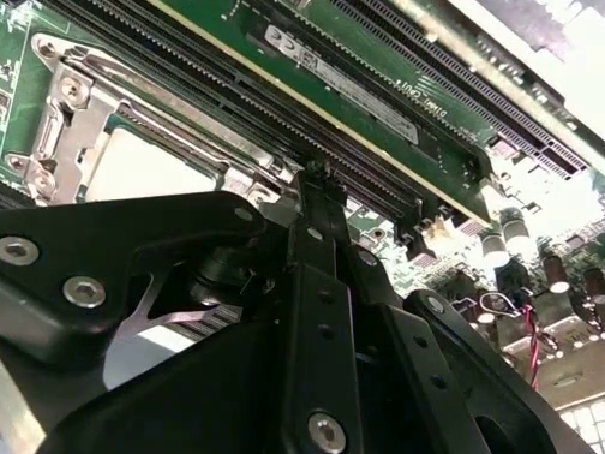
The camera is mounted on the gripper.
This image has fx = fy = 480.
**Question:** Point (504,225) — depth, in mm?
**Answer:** approximately 166 mm

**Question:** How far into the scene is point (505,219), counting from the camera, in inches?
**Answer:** approximately 6.5 in

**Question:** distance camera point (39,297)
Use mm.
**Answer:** approximately 64 mm

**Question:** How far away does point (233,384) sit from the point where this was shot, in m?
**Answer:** approximately 0.072 m

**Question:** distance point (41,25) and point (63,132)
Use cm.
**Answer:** approximately 3.4 cm

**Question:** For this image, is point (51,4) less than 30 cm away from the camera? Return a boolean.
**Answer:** true

